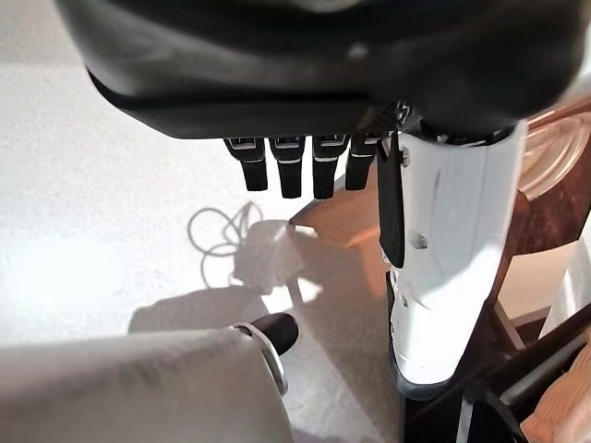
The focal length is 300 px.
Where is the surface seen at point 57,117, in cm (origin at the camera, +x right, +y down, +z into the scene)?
(-43.3, -17.3, 52.4)

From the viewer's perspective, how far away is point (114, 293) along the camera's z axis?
0.454 meters

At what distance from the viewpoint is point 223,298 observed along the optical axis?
0.476 metres

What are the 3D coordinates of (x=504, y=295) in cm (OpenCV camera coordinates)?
(37.9, 15.1, 56.6)

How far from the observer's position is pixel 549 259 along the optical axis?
0.593 m

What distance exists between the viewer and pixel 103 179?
50.5 centimetres

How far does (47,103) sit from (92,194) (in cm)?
19.7

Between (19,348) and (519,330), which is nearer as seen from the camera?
(19,348)

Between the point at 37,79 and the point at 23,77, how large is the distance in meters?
0.023

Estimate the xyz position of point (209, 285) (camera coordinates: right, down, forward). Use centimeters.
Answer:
(-15.2, 11.1, 47.9)

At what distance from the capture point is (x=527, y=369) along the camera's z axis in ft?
0.711

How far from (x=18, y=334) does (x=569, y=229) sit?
3.196ft

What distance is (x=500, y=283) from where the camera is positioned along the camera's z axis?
0.568 meters

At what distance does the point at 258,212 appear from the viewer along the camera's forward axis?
532 mm

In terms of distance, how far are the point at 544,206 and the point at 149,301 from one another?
2.471ft

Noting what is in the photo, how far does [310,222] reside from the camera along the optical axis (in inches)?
21.29

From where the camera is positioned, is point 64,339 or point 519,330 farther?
point 519,330

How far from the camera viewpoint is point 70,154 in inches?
20.01

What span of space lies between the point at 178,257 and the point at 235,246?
90 millimetres

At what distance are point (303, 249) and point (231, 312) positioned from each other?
0.156m
